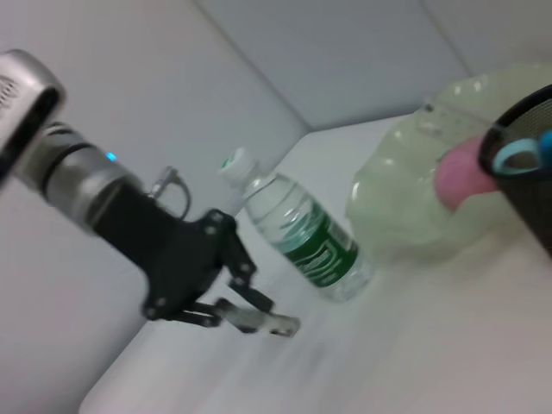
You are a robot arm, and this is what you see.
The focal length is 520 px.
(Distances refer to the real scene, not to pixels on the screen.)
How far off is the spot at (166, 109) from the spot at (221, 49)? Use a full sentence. The actual distance between the spot at (221, 49) and the spot at (166, 109) is close to 5.6 inches.
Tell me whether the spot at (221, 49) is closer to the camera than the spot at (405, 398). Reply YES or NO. NO
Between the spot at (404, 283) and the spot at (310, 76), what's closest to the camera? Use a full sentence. Looking at the spot at (404, 283) and the spot at (310, 76), the camera sits closer to the spot at (404, 283).
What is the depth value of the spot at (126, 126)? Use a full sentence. The z-distance from the camera to the spot at (126, 126) is 33.9 inches.
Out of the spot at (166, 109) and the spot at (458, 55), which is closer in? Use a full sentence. Comparing how far the spot at (166, 109) and the spot at (458, 55) are from the camera, the nearer is the spot at (458, 55).
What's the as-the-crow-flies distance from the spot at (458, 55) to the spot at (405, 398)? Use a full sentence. Measured in 3D, the distance from the spot at (458, 55) to the spot at (405, 398) is 15.1 inches.
